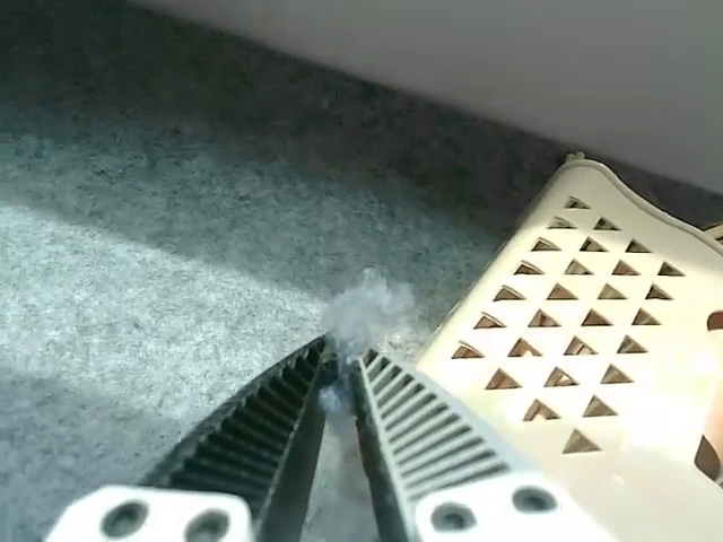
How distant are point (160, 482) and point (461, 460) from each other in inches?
1.97

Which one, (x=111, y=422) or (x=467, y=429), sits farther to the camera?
(x=111, y=422)

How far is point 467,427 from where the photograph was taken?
0.10 meters

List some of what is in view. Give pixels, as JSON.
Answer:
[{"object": "basket", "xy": [564, 339]}]

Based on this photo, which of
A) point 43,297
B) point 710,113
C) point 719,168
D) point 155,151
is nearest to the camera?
point 43,297

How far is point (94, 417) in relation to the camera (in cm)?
21.1

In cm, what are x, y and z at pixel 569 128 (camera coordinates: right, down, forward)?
(14.2, -9.7, 34.9)

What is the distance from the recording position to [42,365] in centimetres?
21.8

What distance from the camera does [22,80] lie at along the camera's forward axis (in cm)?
29.9

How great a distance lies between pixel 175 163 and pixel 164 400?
0.457 feet

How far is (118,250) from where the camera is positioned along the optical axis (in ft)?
0.84

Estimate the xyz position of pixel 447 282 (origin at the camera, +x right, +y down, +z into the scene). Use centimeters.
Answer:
(5.0, 0.7, 29.1)

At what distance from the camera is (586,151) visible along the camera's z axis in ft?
1.19

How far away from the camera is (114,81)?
0.32 m

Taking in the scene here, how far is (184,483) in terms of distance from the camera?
3.26 inches

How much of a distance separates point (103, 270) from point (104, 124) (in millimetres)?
100

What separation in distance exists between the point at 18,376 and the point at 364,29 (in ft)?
0.87

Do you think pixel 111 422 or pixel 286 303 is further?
pixel 286 303
